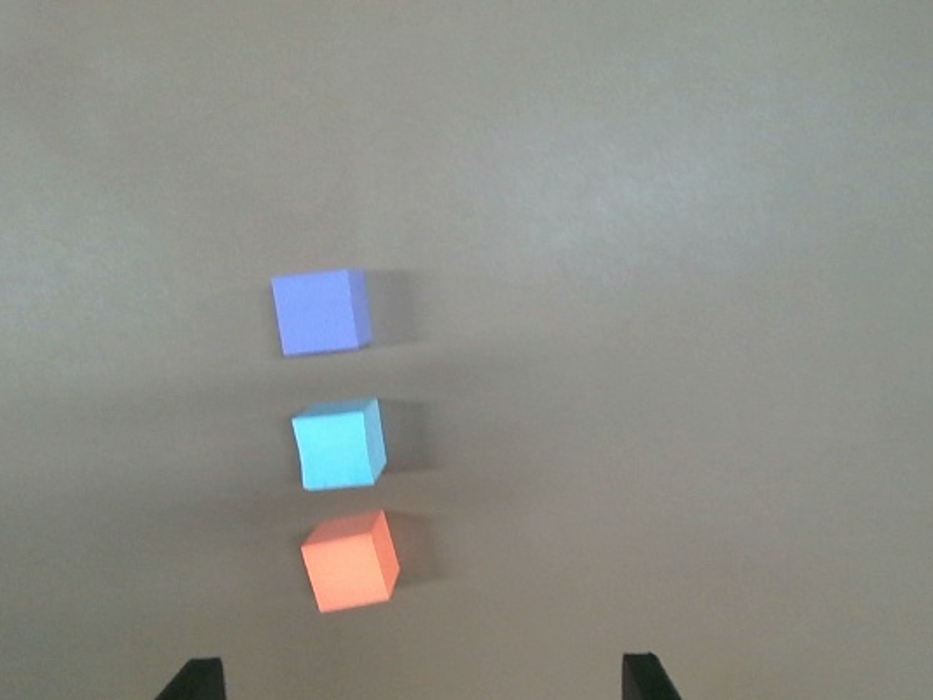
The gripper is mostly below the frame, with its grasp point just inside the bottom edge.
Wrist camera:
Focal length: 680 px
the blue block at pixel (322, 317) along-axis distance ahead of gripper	368mm
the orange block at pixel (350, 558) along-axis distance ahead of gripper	389mm
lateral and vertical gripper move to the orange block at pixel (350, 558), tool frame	Left by 84mm, down by 100mm
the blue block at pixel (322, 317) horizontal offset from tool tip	Left by 98mm
